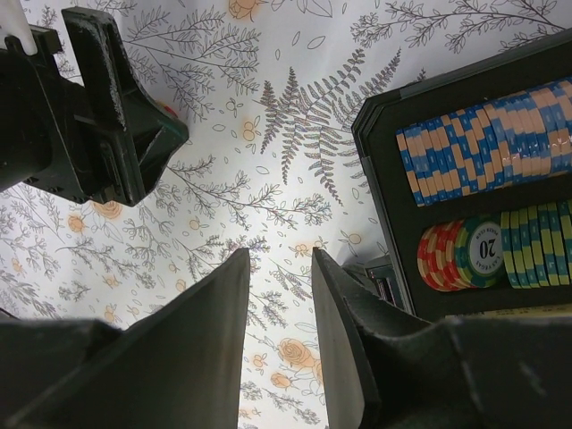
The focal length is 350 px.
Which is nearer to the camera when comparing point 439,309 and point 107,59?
point 107,59

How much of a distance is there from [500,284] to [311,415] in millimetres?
225

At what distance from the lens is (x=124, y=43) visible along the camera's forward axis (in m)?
0.263

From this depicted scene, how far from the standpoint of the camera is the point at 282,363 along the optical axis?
0.312 m

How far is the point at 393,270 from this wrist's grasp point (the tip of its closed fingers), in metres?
0.077

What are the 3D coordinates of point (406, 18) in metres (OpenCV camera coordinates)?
(0.069, -0.111, 0.196)

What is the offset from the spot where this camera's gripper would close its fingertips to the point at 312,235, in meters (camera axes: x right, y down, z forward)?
(0.023, -0.003, 0.111)

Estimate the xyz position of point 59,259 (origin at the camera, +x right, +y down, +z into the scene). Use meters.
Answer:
(-0.244, 0.048, 0.377)

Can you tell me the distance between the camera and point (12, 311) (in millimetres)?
445

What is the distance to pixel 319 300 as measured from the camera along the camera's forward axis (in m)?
0.117

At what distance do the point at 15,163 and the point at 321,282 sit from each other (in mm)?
150

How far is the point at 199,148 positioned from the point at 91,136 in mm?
94

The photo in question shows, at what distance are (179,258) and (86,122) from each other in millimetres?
160

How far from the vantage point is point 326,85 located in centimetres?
22.3

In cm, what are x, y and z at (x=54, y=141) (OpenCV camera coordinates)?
(-11.3, -3.7, 17.1)

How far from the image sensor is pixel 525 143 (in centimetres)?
13.7

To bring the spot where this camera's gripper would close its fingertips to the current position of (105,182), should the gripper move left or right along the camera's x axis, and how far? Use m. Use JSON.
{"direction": "left", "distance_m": 0.100}

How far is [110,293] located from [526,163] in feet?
1.228

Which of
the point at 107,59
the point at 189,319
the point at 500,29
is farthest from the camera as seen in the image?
the point at 500,29

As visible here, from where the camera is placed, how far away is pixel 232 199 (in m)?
0.275

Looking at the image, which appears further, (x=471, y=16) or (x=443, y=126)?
(x=471, y=16)

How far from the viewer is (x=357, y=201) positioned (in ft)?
0.789

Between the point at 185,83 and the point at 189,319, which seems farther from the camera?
the point at 185,83

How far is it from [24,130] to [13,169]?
1.9cm

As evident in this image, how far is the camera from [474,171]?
148mm

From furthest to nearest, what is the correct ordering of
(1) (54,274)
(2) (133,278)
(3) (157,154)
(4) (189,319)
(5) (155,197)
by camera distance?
1. (1) (54,274)
2. (2) (133,278)
3. (5) (155,197)
4. (3) (157,154)
5. (4) (189,319)

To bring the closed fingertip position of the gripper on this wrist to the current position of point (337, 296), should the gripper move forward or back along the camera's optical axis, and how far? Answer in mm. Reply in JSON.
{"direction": "back", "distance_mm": 57}
